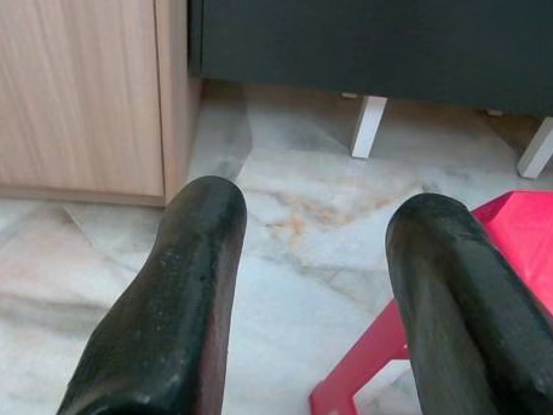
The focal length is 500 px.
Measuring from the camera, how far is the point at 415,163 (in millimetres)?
1126

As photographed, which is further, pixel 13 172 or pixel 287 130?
pixel 287 130

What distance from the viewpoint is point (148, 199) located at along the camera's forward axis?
826 mm

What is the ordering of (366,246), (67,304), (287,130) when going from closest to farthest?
(67,304) < (366,246) < (287,130)

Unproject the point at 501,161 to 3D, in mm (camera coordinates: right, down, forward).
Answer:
(541, -111, 1173)

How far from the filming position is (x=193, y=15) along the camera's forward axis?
2.510ft

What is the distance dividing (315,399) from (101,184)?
18.33 inches

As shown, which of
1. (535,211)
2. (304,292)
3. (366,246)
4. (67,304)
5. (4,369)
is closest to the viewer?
(535,211)

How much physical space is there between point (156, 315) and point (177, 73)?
695mm

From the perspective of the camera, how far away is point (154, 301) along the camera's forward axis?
0.064 m

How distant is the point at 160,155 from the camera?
0.752 metres

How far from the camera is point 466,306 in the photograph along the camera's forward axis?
68 millimetres

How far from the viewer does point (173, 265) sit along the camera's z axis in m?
0.069

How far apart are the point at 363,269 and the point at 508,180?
1.571 ft

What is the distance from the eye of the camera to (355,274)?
87.9 cm

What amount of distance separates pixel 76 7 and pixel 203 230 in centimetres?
60.5

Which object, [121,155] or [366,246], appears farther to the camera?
[366,246]

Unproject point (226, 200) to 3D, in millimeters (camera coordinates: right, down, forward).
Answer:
(-10, -2, 97)

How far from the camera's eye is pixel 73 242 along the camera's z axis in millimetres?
838

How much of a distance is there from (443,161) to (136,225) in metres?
0.708

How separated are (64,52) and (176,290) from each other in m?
0.654

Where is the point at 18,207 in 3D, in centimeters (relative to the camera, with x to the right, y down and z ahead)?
(-45.7, 0.0, 87.6)
